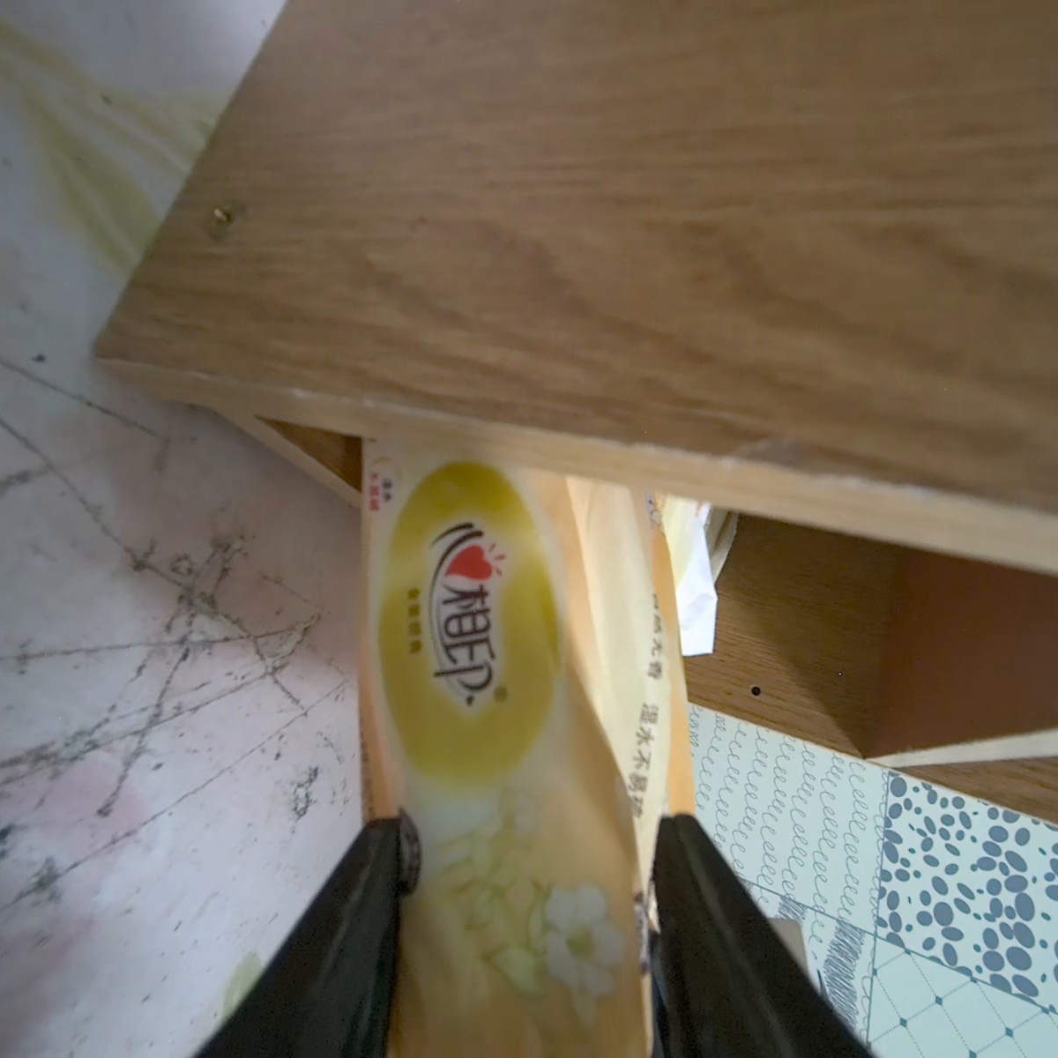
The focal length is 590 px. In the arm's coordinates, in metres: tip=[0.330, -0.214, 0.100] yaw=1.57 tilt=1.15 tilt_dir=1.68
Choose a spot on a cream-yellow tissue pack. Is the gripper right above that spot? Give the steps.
Cream-yellow tissue pack: pixel (521, 666)
Going straight down, the gripper lands at: (176, 708)
Offset right in the picture ≈ 0.000 m
Offset up in the picture ≈ 0.033 m
Picture right, in the arm's axes = (cos(yaw), sin(yaw)) = (cos(1.57), sin(1.57)) = (0.001, 1.000)
Picture up, in the arm's axes = (-sin(yaw), cos(yaw)) = (-1.000, 0.001)
Move = offset right * picture right + offset up * picture up = 0.000 * (0.001, 1.000) + 0.033 * (-1.000, 0.001) = (-0.033, 0.000) m
Target = tip + move = (0.330, -0.214) + (-0.033, 0.000) = (0.297, -0.214) m
Length of the move = sqrt((-0.033)^2 + 0.000^2) = 0.033 m
Lined up (within 0.02 m)? 0.033 >= 0.02, so no
